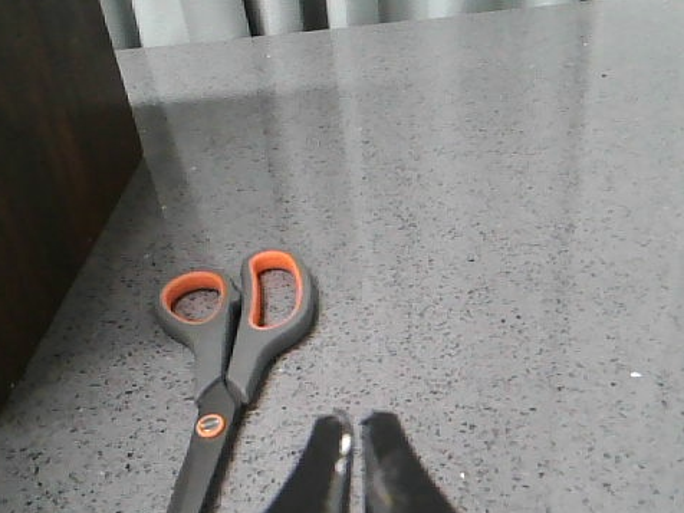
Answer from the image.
Q1. Estimate the distance from the camera to the spot at pixel x=594, y=378.
A) 58.1 centimetres
B) 13.6 centimetres
C) 28.1 centimetres
A1. C

Q2. How far does the camera sit from the spot at pixel x=191, y=150?
A) 27.7 centimetres
B) 167.5 centimetres
C) 91.9 centimetres
D) 50.5 centimetres
A2. D

Q3. In this picture, how far from the camera is the spot at pixel x=526, y=183?
A) 113.4 centimetres
B) 187.0 centimetres
C) 41.7 centimetres
D) 68.7 centimetres
A3. C

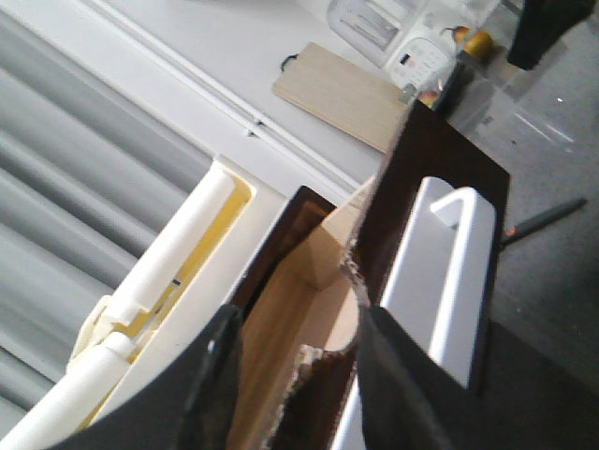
Q4. Estimate the distance from the camera to the spot at pixel x=463, y=171.
A) 16.8 centimetres
B) 27.2 centimetres
A4. B

Q5. How far does the camera sit from the spot at pixel x=409, y=272?
A) 5.5 centimetres
B) 10.6 centimetres
C) 2.8 centimetres
D) 20.4 centimetres
A5. D

Q6. In this picture, how far from the camera is the spot at pixel x=500, y=379?
A) 36.0 centimetres
B) 18.8 centimetres
A6. A

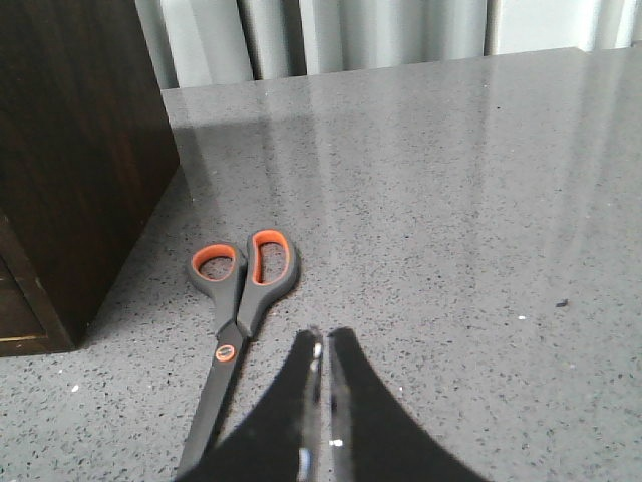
Q7. Estimate the distance from the camera to the spot at pixel x=401, y=52.
A) 69.9 centimetres
B) 23.2 centimetres
C) 13.3 centimetres
D) 40.2 centimetres
A7. A

Q8. How far does the camera sit from the spot at pixel x=571, y=173?
A) 98.0 centimetres
B) 151.1 centimetres
C) 63.5 centimetres
D) 41.2 centimetres
A8. D

Q9. In this picture, how far from the camera is the spot at pixel x=318, y=16?
A) 32.4 centimetres
B) 135.8 centimetres
C) 66.3 centimetres
D) 15.8 centimetres
A9. C

